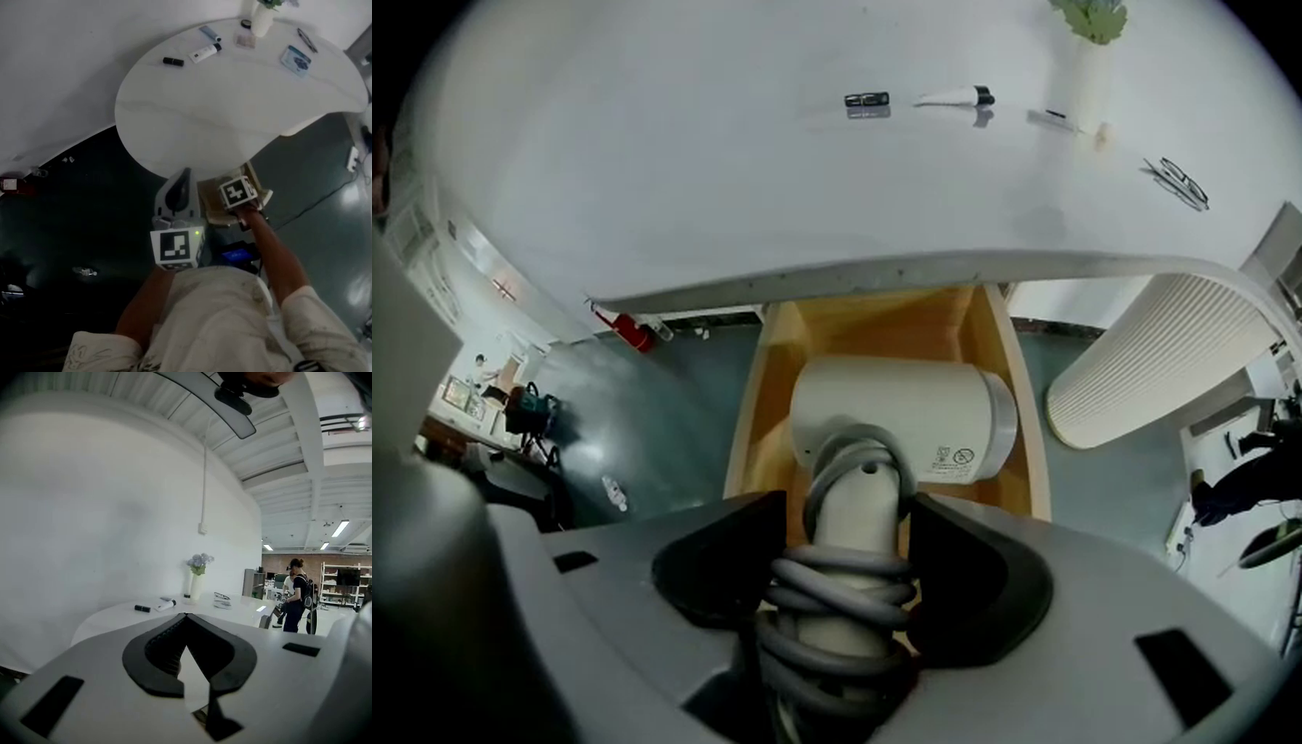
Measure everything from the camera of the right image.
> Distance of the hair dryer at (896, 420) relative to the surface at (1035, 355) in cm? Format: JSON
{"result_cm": 95.3}
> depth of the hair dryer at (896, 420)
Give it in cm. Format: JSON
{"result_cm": 9.6}
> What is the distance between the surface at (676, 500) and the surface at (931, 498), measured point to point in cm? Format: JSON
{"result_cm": 94.3}
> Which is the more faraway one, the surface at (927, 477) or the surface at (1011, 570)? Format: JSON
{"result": "surface at (927, 477)"}
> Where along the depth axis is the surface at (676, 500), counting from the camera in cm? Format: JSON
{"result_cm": 67.7}
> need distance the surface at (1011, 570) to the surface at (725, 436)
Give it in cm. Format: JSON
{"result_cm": 89.7}
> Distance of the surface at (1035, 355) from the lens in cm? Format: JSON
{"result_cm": 71.6}
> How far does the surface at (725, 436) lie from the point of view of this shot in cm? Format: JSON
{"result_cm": 79.1}
